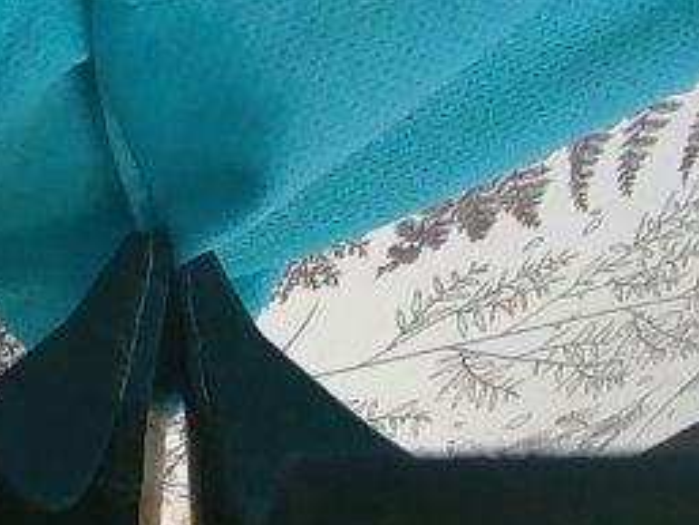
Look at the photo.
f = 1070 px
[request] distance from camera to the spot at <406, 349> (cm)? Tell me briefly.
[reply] Around 23.7 centimetres.
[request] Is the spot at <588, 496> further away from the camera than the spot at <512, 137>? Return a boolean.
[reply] false
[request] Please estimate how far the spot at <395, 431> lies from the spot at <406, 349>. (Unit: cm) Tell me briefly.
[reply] I'd say 3.0 centimetres.
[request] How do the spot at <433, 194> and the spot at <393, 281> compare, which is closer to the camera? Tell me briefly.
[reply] The spot at <433, 194> is closer to the camera.
